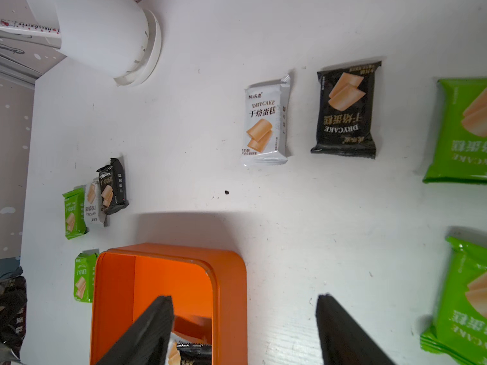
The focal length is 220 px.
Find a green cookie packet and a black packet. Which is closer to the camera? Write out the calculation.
Green cookie packet: at (73, 197), depth ≈ 39.1 cm
Black packet: at (343, 125), depth ≈ 19.1 cm
Depths: 19.1 < 39.1
Closer to the camera: black packet
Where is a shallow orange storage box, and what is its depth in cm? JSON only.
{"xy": [143, 271], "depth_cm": 30.7}
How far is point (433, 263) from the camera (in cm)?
16.5
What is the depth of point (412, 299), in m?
0.169
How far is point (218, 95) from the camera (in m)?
0.277
